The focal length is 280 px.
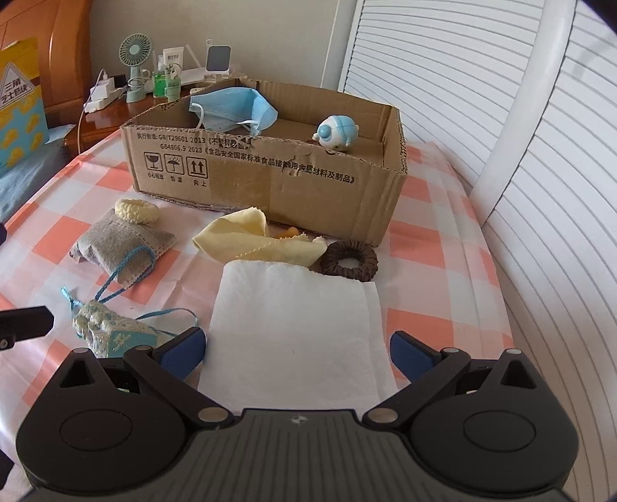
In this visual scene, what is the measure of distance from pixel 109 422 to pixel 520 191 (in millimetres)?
425

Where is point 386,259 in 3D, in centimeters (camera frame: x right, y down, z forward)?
(7.5, -0.5, 24.2)

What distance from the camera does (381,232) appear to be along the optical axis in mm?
228

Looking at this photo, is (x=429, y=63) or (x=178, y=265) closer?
(x=178, y=265)

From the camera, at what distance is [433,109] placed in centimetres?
47.4

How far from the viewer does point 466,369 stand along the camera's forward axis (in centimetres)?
7.6

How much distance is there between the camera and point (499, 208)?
0.32m

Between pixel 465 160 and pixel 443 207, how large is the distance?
0.18 metres

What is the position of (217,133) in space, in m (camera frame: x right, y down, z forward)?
(-0.063, -0.101, 0.200)

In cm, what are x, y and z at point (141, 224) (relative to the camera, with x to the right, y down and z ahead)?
(-13.2, -3.4, 21.5)

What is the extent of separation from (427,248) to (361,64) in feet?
2.56

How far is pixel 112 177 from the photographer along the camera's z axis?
0.28 m

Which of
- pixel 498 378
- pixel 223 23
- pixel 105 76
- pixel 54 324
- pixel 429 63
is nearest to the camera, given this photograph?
pixel 498 378

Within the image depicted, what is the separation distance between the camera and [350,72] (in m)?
0.80

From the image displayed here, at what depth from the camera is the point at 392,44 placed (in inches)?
21.79

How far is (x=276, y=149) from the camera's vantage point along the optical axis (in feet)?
0.65

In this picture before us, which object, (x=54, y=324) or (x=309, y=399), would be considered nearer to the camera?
(x=309, y=399)

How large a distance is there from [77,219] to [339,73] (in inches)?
38.56

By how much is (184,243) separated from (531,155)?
0.41 metres

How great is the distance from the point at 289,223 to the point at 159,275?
116 millimetres

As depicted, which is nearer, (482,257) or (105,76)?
(482,257)

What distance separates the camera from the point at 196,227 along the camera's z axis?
0.24 metres

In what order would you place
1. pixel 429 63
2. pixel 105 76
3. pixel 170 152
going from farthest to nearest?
pixel 105 76
pixel 429 63
pixel 170 152
